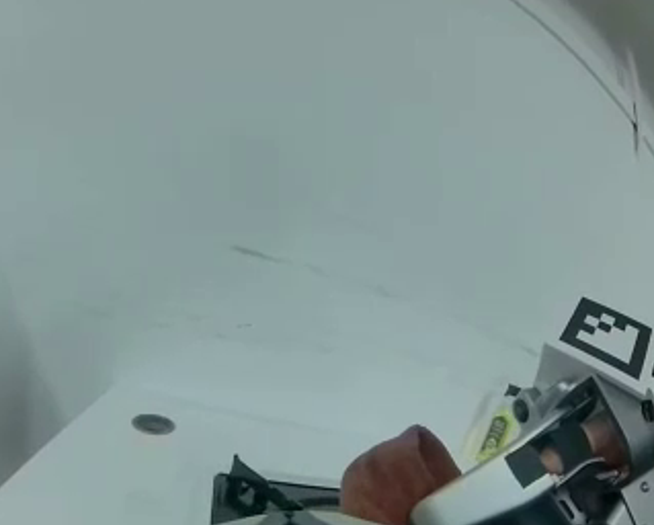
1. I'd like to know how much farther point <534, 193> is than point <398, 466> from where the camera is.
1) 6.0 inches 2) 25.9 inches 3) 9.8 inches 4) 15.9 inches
2) 25.9 inches
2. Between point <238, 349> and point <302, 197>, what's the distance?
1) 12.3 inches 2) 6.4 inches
1) 12.3 inches
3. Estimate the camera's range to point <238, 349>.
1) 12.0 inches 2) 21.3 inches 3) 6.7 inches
2) 21.3 inches
